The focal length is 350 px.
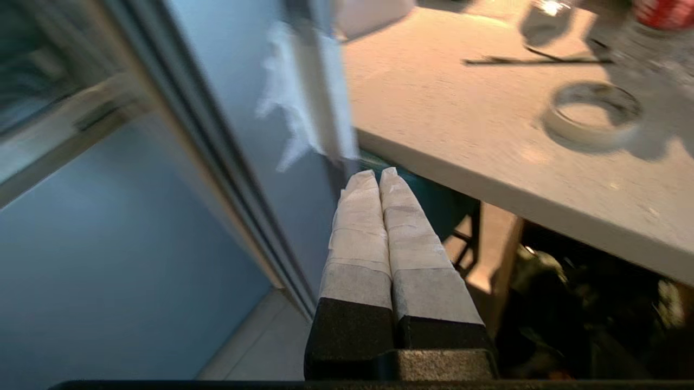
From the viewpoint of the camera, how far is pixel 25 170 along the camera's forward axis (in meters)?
0.567

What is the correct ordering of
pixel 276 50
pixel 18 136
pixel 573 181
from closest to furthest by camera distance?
pixel 276 50 → pixel 573 181 → pixel 18 136

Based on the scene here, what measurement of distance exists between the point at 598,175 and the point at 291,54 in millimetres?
345

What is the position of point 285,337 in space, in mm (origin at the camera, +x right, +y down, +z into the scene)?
(-207, 458, 1136)

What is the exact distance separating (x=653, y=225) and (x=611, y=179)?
57 millimetres

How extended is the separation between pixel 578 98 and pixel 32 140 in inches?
32.97

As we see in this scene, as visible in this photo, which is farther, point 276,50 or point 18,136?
point 18,136

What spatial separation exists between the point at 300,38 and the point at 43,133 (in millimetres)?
684

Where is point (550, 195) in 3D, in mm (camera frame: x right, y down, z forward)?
(201, -2, 347)

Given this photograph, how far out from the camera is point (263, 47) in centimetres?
14.6

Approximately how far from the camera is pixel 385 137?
1.403 ft

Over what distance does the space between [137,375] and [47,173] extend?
616mm

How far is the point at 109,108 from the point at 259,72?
2.170ft

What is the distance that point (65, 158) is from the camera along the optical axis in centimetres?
59.5

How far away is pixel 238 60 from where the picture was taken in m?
0.142

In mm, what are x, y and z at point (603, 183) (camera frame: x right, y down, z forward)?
(254, -14, 346)

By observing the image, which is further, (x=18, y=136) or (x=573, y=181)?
(x=18, y=136)

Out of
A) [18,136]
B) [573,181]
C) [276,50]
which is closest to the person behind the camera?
[276,50]

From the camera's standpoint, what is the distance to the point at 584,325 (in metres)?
0.900

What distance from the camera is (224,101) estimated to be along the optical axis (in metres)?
0.145

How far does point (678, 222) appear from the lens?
1.017 ft

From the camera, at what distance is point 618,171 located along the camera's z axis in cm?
35.2

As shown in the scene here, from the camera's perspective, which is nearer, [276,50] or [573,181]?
[276,50]
